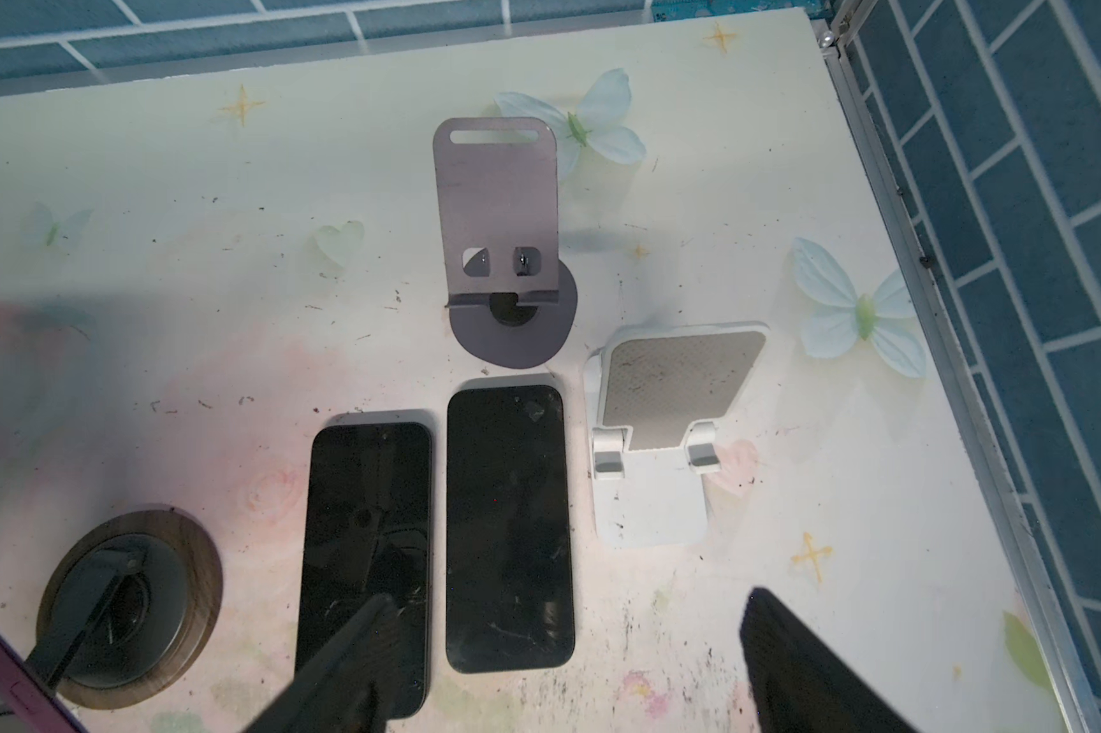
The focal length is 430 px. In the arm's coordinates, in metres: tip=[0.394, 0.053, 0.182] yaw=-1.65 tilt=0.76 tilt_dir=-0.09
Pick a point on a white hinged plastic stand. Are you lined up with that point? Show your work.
White hinged plastic stand: pixel (662, 378)
Spot straight below the gripper: (557, 545)
Offset right in the picture ≈ 0.044 m
Offset up in the picture ≈ 0.070 m
Picture right, in the arm's axes = (cos(yaw), sin(yaw)) = (cos(-1.65), sin(-1.65)) = (-0.079, -0.997)
Picture up, in the arm's axes = (-sin(yaw), cos(yaw)) = (0.997, -0.079)
Move = offset right × picture right + offset up × picture up = 0.044 × (-0.079, -0.997) + 0.070 × (0.997, -0.079) = (0.066, -0.049) m
Goal = tip + move = (0.394, 0.053) + (0.066, -0.049) = (0.460, 0.004) m
Length of the move = √(0.066² + (-0.049)²) = 0.082 m
Lined up (within 0.02 m)? 0.082 ≥ 0.02, so no
